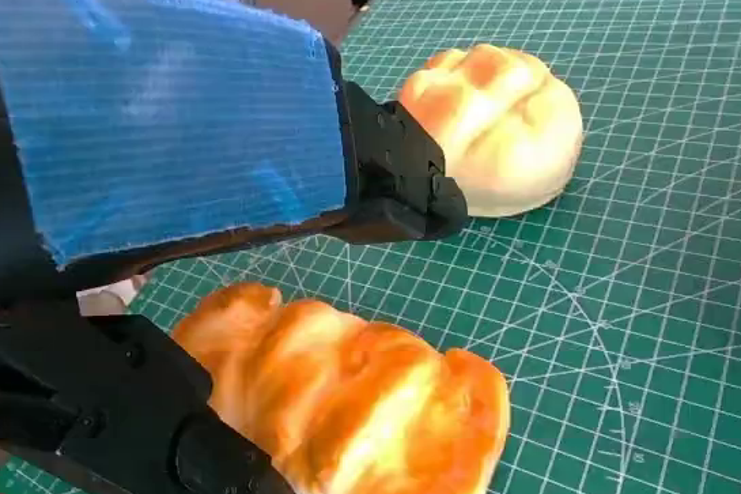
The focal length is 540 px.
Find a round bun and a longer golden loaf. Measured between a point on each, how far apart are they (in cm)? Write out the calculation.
Round bun: at (496, 123), depth ≈ 19.7 cm
Longer golden loaf: at (362, 417), depth ≈ 13.9 cm
Gap in the image plane ≈ 11.0 cm
Depth gap = 19.7 - 13.9 = 5.8 cm
Straight-line distance = √(gap in the image plane² + depth gap²) = √(11.0² + 5.8²) = 12.4 cm
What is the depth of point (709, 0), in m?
0.267
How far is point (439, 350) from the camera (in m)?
0.195
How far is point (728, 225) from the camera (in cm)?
19.3
